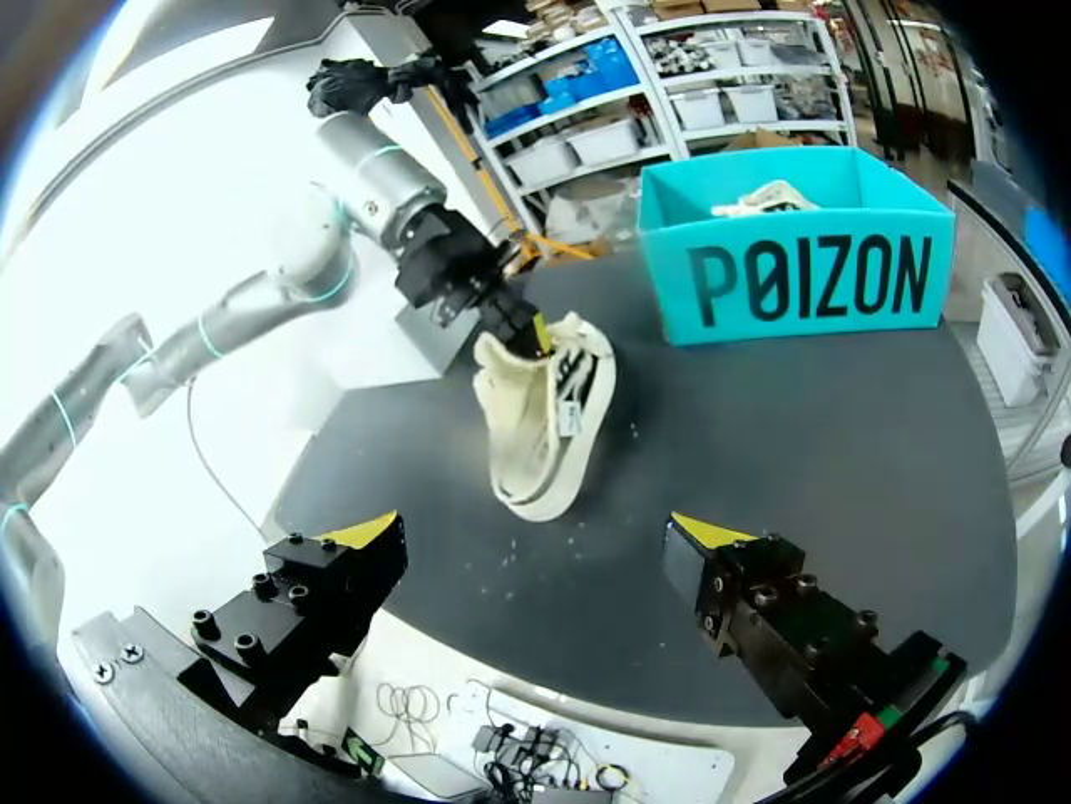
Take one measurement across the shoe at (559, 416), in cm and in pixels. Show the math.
Actual span ~ 12.6 cm
Endpoints: (488, 429), (608, 408)
Span in the image = sqrt((608 - 488)**2 + (429 - 408)**2) = 122 px
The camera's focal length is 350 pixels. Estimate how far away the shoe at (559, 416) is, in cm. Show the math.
Distance from the camera = focal length * actual span / span in the image = 350 * 12.6 / 122 = 36.1 cm
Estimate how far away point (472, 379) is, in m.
0.57
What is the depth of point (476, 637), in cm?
27.7
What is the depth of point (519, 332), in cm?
35.4
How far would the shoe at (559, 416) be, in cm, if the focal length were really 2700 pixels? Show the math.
Distance from the camera = focal length * actual span / span in the image = 2700 * 12.6 / 122 = 278.9 cm
